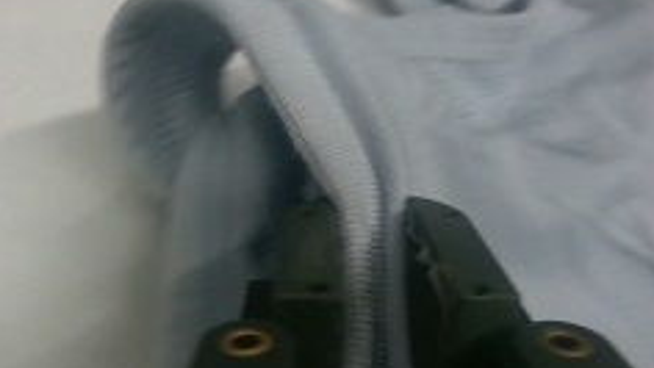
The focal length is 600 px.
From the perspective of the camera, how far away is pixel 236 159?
0.392 feet

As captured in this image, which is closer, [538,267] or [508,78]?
[538,267]

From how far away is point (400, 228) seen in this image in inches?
3.99

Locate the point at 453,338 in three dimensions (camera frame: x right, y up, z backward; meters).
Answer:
(0.016, -0.019, -0.074)

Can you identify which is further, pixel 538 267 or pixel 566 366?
pixel 538 267

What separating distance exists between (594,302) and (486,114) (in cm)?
6.4

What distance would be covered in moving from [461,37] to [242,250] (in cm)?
12.3

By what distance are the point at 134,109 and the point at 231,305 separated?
1.94 inches

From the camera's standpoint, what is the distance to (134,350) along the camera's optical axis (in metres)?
0.14

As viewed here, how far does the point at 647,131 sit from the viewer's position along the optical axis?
0.21m

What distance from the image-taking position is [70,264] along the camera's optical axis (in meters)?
0.15

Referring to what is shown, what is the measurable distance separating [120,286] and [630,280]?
139 millimetres

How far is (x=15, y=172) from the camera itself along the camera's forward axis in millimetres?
157

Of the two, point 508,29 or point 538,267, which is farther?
point 508,29

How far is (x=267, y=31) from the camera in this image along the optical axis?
105mm

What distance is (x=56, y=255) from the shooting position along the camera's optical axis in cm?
14.7

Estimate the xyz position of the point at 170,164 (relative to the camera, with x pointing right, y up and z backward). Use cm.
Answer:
(-3.6, 0.4, -13.7)

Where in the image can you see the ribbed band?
(367,300)
